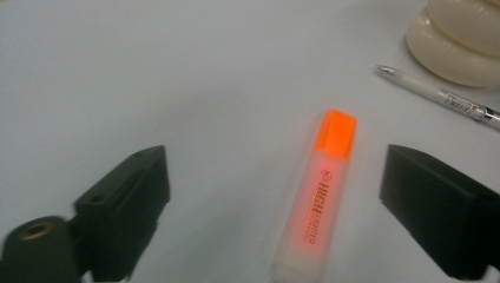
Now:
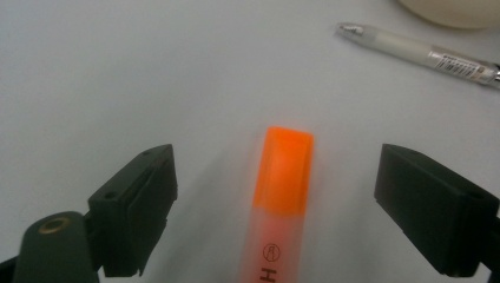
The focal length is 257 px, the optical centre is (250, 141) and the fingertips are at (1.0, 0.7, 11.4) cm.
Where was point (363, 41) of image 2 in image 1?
[393, 79]
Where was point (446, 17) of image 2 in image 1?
[451, 73]
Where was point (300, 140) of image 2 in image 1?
[349, 119]
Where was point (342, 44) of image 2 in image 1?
[378, 79]
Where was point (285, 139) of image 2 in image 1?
[340, 116]
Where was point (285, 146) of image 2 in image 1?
[339, 120]
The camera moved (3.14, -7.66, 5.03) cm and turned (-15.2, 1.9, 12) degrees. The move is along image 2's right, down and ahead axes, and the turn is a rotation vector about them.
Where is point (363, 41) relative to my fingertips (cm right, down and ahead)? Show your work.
Same point in image 1: (393, 79)
Lens distortion: small
With the camera's turn undone = (393, 79) rotated by (15.2, -1.9, -12) degrees = (374, -30)
Parallax in y = -30 - 41 = -71 px
Pixels from centre = -30 - 141 = -171 px
Depth = (focal length * move down - pixels from centre * move ahead) / parallax = (257 * (-7.66) - (-171) * 5.03) / (-71) = (-1968.62 - (-860.13)) / (-71) = -1108.49 / (-71) = 15.6 cm
Right of the camera = (x - centre x) * depth / focal length = (363 - 250) * 15.6 / 257 = 6.9 cm
Down from the camera = (y - centre y) * depth / focal length = (41 - 141) * 15.6 / 257 = -6.1 cm
Offset = (right, down, depth) - fingertips = (6.9, -6.1, 15.6) - (1.0, 0.7, 11.4) = (5.9, -6.8, 4.2) cm
Between the fingers? no
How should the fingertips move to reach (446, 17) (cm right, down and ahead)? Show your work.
Same point in image 1: (451, 73)
Lens distortion: small
With the camera's turn undone = (451, 73) rotated by (15.2, -1.9, -12) degrees = (436, -51)
Parallax in y = -51 - 17 = -68 px
Pixels from centre = -51 - 141 = -192 px
Depth = (focal length * move down - pixels from centre * move ahead) / parallax = (257 * (-7.66) - (-192) * 5.03) / (-68) = (-1968.62 - (-965.76)) / (-68) = -1002.86 / (-68) = 14.7 cm
Right of the camera ~ 11.4 cm
Down from the camera ~ -7.2 cm
Offset = (right, down, depth) - fingertips = (11.4, -7.2, 14.7) - (1.0, 0.7, 11.4) = (10.4, -7.9, 3.3) cm
Between the fingers? no
